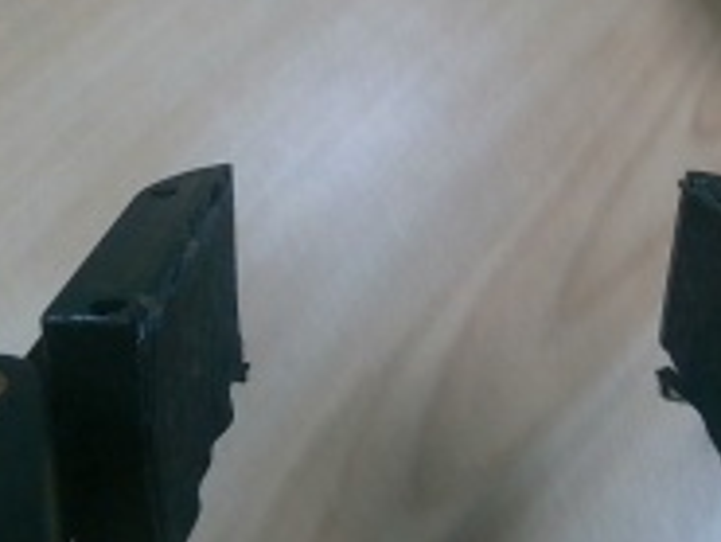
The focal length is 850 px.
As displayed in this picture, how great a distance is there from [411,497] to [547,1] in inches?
4.39

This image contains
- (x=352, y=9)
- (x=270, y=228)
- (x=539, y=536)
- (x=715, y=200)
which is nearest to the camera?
(x=715, y=200)

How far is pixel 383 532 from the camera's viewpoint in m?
0.126

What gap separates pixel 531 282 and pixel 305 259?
0.129 ft

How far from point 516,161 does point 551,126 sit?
0.039 ft

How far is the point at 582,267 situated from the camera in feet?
0.489

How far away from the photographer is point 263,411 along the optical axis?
0.134 metres

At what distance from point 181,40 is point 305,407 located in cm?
8.2

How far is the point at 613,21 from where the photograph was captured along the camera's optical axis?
179mm

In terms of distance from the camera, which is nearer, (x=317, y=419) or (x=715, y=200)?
(x=715, y=200)

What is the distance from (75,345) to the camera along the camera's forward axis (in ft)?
0.228

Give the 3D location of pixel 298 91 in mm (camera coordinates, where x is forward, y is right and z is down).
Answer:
(166, -12, -36)

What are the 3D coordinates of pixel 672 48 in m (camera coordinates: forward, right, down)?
(0.176, 0.067, -0.047)

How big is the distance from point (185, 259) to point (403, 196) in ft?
0.264

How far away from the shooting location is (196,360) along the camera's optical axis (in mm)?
82

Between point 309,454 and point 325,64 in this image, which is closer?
point 309,454

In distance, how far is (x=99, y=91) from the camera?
6.43 inches

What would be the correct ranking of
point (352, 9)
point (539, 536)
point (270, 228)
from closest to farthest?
point (539, 536), point (270, 228), point (352, 9)

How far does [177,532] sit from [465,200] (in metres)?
0.093

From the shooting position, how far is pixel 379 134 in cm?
16.1

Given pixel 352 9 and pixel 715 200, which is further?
pixel 352 9

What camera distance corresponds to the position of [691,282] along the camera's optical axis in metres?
0.093

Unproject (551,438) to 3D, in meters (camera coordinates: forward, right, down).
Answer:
(0.134, 0.030, 0.026)
